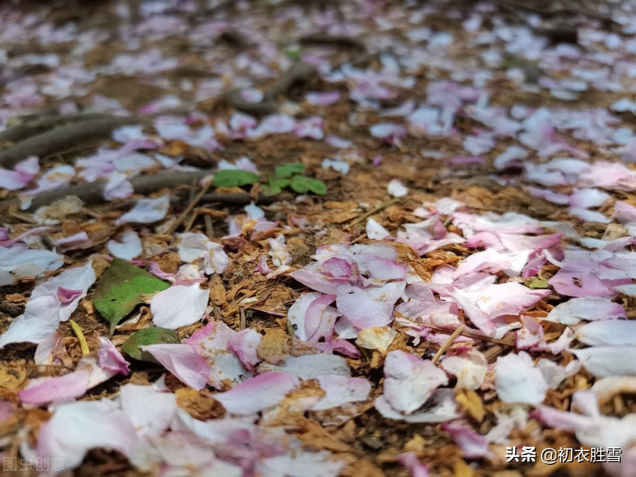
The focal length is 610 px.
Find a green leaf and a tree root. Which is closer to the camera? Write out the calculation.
Green leaf: at (124, 290), depth ≈ 18.4 cm
Tree root: at (272, 91), depth ≈ 32.1 cm
Depths: 18.4 < 32.1
Closer to the camera: green leaf
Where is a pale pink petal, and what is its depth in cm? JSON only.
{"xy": [85, 432], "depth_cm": 13.7}
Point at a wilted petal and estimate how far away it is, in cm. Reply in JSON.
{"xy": [257, 393], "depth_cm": 15.0}
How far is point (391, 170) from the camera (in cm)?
25.6
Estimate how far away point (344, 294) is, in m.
0.175
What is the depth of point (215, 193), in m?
0.236
